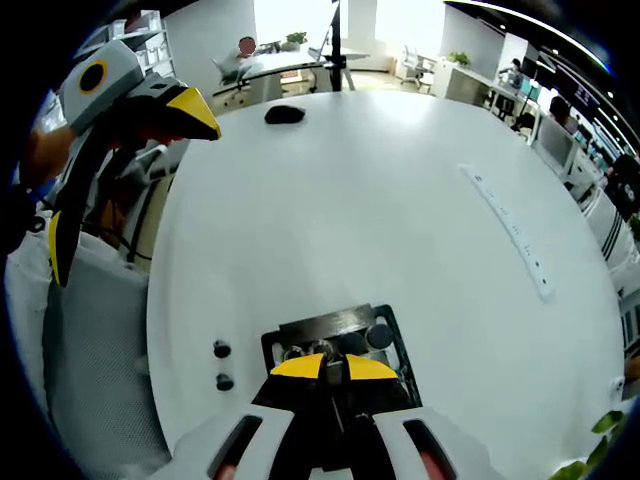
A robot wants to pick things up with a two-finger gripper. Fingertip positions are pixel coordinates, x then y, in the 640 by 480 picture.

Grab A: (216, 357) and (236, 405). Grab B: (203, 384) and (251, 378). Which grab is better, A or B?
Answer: B

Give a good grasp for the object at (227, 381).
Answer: [[212, 384], [241, 379]]

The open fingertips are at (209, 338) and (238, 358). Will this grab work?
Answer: Yes

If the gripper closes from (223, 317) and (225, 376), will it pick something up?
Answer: No

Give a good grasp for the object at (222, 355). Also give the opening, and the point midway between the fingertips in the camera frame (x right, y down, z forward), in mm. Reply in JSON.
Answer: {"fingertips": [[220, 332], [224, 366]], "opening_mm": 38, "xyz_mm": [-114, 99, 187]}

